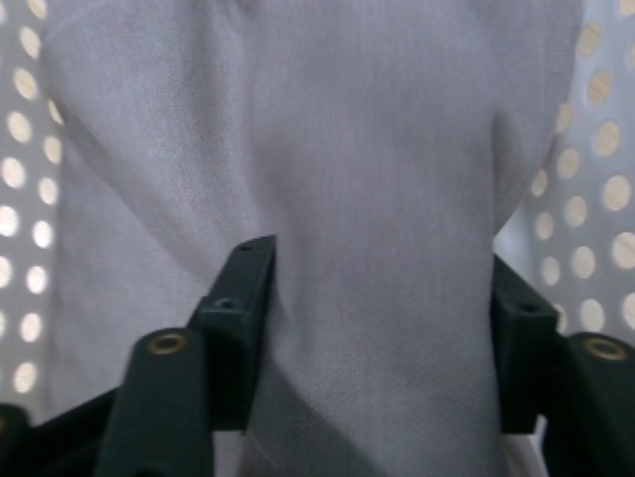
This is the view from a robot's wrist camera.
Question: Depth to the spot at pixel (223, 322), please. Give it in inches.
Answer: 2.8 in.

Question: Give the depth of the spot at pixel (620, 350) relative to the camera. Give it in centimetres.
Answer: 6.8 cm.

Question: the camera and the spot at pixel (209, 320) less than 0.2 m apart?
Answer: Yes.

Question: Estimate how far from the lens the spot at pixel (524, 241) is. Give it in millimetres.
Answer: 169 mm.

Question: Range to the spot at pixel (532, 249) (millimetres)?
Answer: 168 mm.

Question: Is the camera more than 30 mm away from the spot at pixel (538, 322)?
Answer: Yes.

